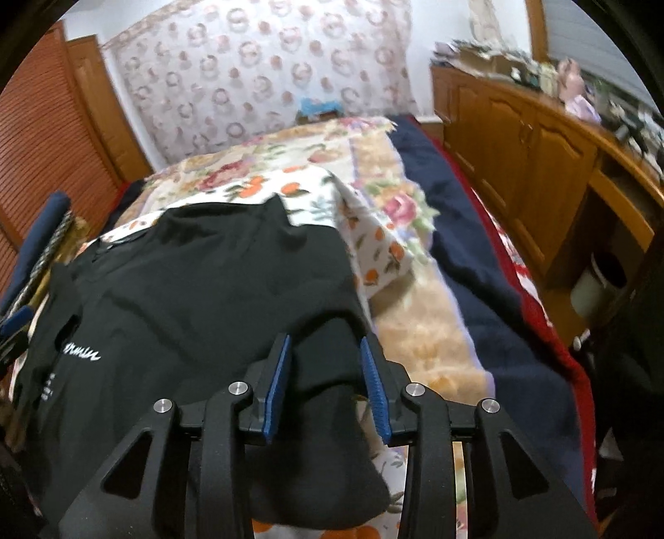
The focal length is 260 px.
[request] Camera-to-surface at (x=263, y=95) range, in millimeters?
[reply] 1549 millimeters
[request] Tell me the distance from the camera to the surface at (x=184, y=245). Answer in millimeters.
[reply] 217 millimeters
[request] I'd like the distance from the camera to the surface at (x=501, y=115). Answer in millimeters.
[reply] 832 millimeters
